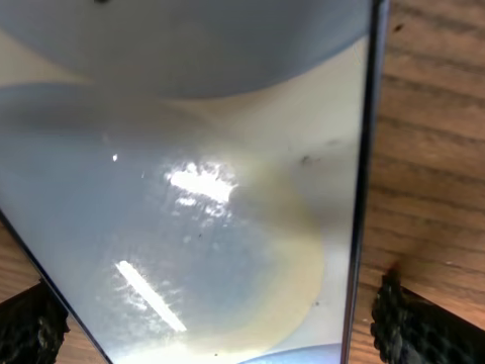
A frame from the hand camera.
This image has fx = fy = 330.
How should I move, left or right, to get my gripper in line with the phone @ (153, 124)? Left.
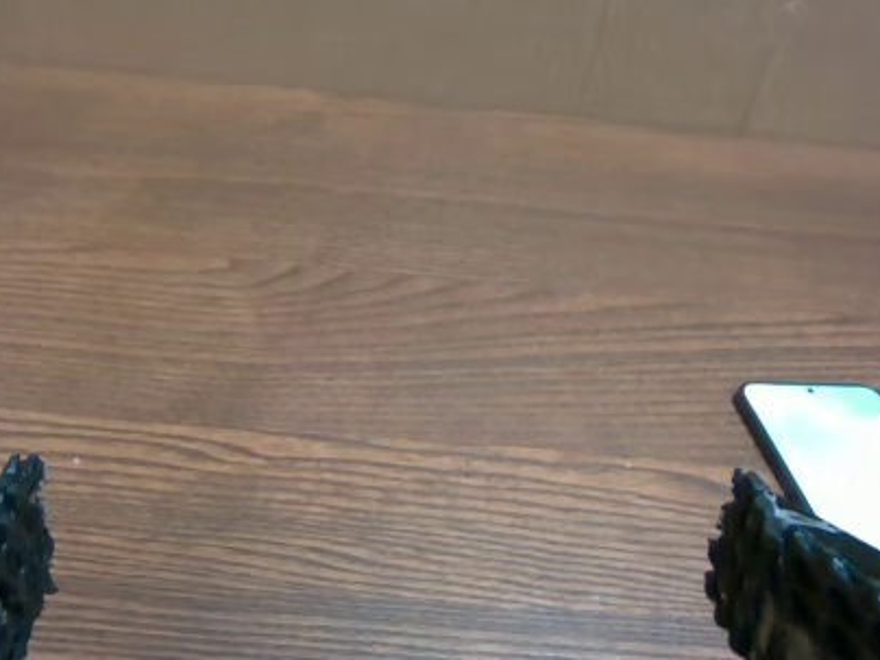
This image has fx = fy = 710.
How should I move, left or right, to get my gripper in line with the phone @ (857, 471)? Right.
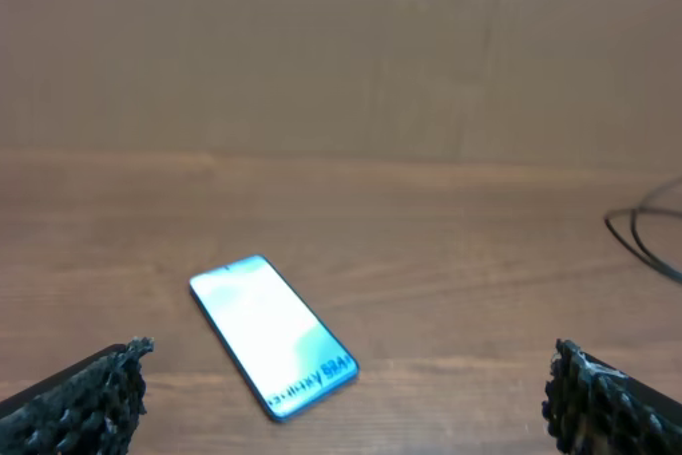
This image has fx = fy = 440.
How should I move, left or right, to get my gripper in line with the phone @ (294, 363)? Left.
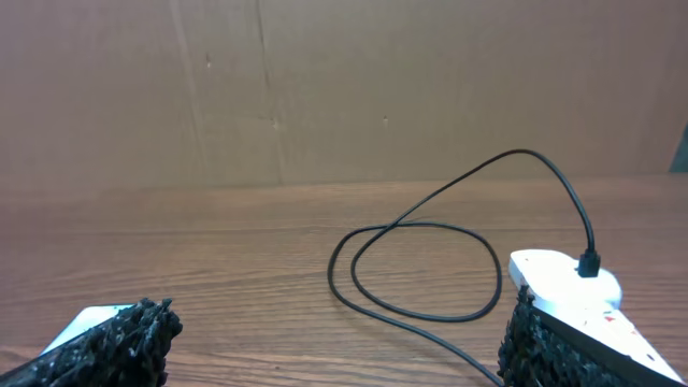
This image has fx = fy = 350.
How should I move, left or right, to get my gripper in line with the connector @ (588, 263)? Right.
